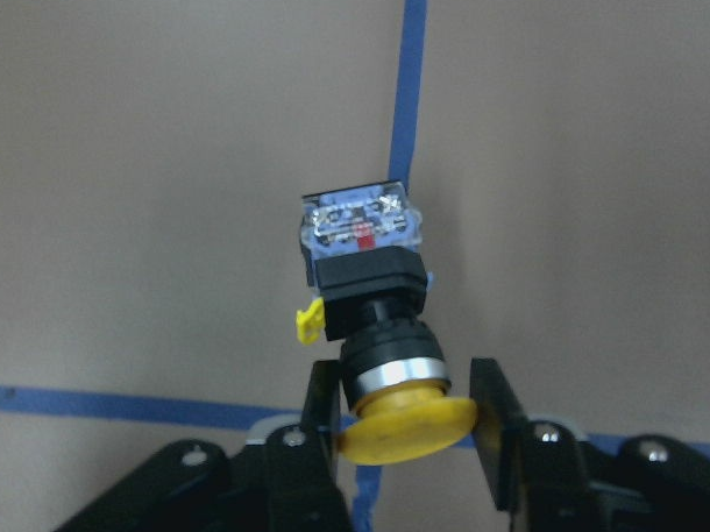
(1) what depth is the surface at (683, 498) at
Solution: 9.3 centimeters
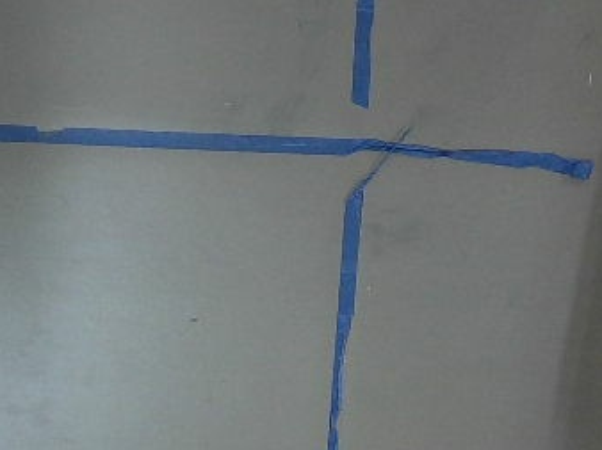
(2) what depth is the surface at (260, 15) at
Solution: 47.9 centimeters
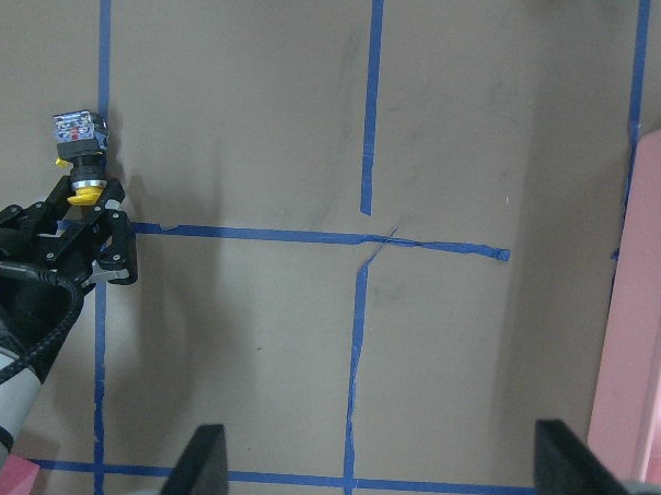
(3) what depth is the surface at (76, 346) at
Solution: 49.3 centimeters
